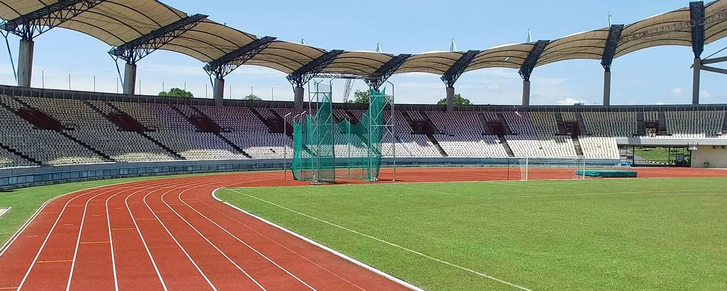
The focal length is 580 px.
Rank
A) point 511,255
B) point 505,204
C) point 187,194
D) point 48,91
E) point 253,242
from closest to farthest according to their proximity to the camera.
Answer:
1. point 511,255
2. point 253,242
3. point 505,204
4. point 187,194
5. point 48,91

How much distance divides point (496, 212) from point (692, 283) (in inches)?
407

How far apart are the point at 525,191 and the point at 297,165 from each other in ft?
53.3

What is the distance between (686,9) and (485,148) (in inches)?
909

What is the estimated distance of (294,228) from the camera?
1780 centimetres

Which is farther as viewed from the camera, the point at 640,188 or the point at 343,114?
the point at 343,114

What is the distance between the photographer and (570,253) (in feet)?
43.2

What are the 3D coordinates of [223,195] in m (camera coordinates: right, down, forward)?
(-6.94, 2.44, 28.65)

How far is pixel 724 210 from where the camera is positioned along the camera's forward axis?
2080cm

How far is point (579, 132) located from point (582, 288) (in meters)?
59.3

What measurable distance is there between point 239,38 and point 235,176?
13.1m

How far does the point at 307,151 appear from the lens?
4140cm

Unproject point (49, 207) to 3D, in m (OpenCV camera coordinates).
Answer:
(-12.75, 2.53, 23.24)

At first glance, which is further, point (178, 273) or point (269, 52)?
point (269, 52)

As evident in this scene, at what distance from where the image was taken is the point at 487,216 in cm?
1967

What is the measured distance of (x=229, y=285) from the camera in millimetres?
11443

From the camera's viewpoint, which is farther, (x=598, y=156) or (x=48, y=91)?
(x=598, y=156)

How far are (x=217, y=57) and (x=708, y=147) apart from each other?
4810cm

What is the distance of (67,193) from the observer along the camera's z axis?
29.1 meters

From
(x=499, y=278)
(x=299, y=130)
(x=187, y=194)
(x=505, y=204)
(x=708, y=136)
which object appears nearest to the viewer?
(x=499, y=278)

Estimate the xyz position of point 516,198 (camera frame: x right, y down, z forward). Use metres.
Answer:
(6.62, 2.28, 25.67)

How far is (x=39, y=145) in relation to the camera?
39690mm

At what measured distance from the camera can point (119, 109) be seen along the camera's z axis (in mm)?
51967
